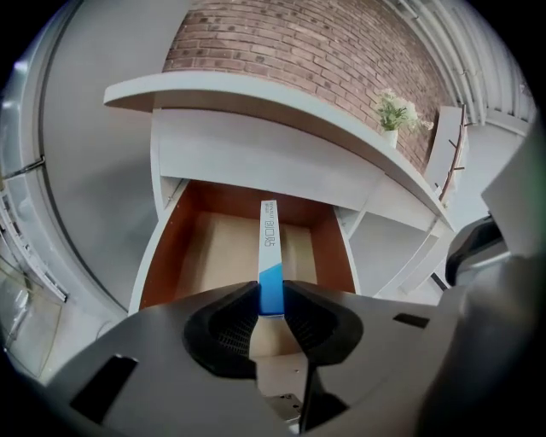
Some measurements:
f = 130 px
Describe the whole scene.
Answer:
A dark two-fingered gripper holds a narrow white and blue box in front of an open drawer with a brown interior. The drawer belongs to a white piece of furniture with a vase of flowers on top. Behind it is a brick-patterned wall, and a plain grey surface is on the left.
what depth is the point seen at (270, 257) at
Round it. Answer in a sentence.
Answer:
The z-distance from the camera to the point seen at (270, 257) is 5 in.
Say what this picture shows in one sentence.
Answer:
A gripper holds a slim white and blue box over an open drawer in a white piece of furniture, with a brick-patterned wall behind.
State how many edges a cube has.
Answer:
A cube has 12 edges.
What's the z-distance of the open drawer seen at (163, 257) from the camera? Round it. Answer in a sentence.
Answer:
In this image, the depth of the open drawer seen at (163, 257) is roughly 6 in.
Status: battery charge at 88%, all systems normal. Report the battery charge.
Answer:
The battery charge is 88%.
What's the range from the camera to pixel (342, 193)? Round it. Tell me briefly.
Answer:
Pixel (342, 193) lies at roughly 7 in from the camera.
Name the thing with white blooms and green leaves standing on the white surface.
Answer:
Flowers in a white vase
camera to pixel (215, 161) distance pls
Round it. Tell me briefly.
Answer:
Pixel (215, 161) sits 5 in from the camera.
